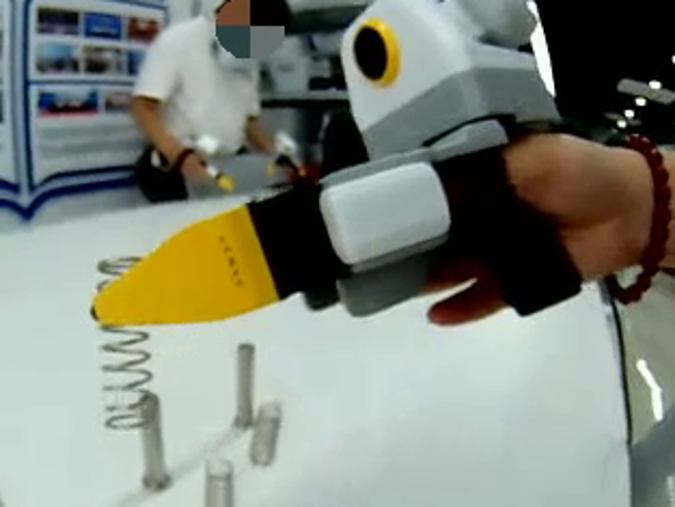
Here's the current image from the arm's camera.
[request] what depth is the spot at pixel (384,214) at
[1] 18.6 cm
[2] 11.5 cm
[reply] 2
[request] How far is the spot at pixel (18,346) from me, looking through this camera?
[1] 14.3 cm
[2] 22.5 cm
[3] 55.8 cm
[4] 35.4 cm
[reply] 4
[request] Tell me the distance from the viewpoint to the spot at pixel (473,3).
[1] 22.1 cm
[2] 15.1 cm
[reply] 2
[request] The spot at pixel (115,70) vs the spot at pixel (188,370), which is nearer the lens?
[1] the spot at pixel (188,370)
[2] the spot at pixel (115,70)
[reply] 1
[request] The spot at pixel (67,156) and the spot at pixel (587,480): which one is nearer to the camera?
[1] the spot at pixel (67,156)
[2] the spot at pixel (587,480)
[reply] 2
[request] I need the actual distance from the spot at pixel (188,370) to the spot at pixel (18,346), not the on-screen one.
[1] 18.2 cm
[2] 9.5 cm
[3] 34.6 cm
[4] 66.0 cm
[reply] 1
